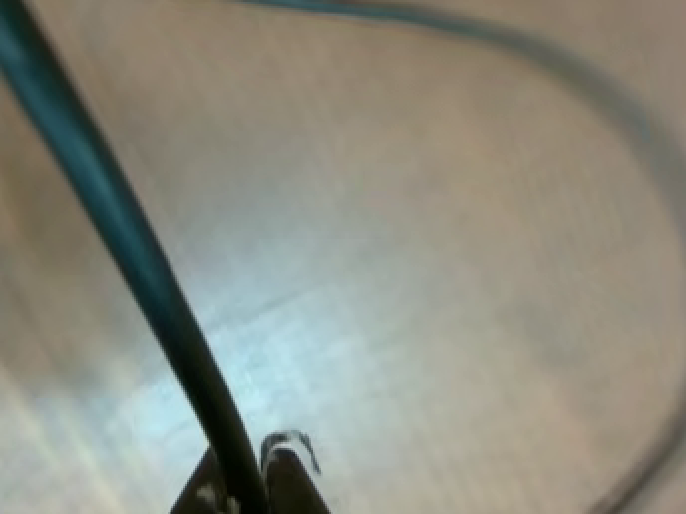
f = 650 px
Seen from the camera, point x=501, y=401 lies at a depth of 8.4 in.
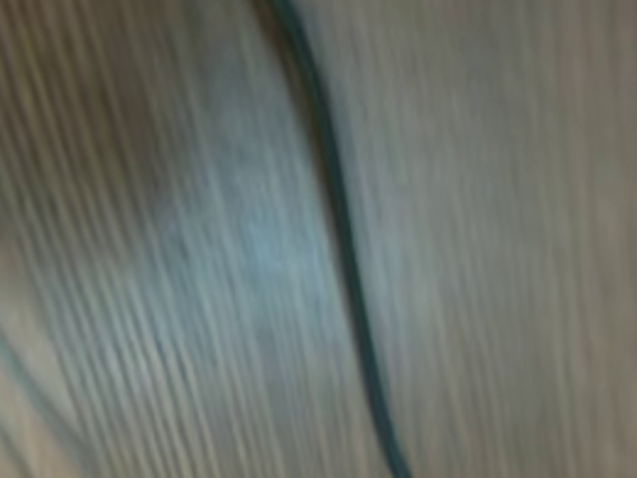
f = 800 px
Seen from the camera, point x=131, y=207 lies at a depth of 6.8 in.
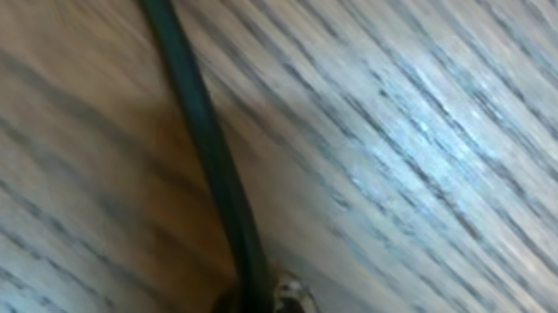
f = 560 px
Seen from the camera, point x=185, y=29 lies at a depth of 3.4 in.
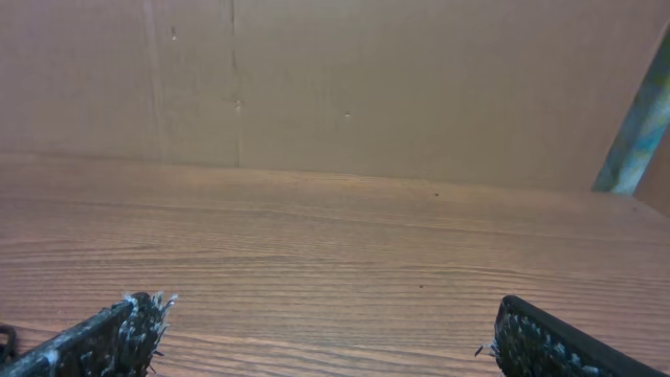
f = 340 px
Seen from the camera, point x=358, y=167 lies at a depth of 25.0 in.
